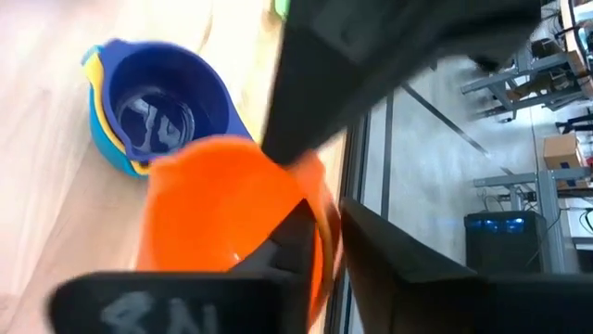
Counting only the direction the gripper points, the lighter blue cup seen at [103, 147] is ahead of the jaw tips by 0.075 m.
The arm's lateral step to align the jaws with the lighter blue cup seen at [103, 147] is 0.126 m to the left.
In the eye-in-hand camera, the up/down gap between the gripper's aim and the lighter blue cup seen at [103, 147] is 0.004 m up.
